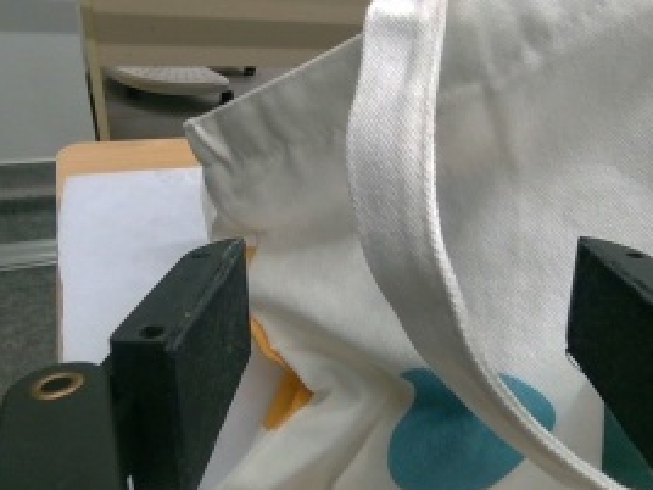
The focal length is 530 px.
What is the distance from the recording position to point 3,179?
1427 mm

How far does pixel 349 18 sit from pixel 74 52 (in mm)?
741

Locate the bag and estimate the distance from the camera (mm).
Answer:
(622, 135), 159 mm

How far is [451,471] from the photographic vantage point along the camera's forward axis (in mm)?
179

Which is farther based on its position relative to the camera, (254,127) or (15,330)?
(15,330)

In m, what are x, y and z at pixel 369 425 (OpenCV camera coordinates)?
(0.017, 0.072, 0.211)

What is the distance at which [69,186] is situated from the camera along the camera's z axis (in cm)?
43.7

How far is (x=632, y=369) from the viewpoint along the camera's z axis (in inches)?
3.25

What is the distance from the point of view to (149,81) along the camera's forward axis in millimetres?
1873

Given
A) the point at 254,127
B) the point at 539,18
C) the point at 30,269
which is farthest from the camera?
the point at 30,269

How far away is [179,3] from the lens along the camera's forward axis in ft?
4.464

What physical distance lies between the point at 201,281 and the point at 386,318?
0.119m

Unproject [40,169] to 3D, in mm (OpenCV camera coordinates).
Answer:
(-765, -202, 1456)

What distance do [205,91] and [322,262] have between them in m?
1.869

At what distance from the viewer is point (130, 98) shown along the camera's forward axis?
1963 millimetres

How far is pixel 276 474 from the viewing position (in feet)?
0.671

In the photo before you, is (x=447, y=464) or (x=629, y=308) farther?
(x=447, y=464)

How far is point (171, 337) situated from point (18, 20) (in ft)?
4.727
